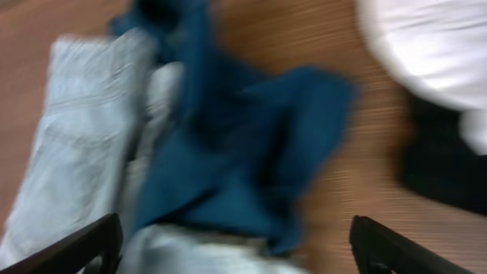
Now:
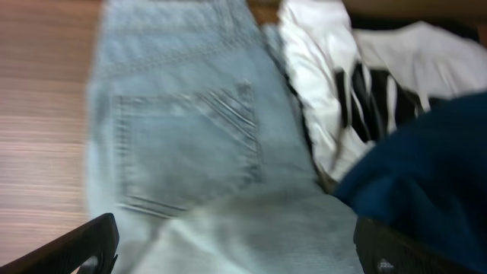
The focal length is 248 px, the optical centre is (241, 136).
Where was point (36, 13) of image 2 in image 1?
out of view
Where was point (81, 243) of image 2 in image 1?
on the gripper
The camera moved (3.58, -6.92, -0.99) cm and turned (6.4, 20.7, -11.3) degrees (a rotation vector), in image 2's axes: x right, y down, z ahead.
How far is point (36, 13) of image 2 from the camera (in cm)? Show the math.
Same point in image 1: out of view, so can't triangulate
Depth ≈ 26.7 cm
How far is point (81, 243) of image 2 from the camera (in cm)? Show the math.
Same point in image 1: it moves with the camera, so can't triangulate
Depth ≈ 7.2 cm
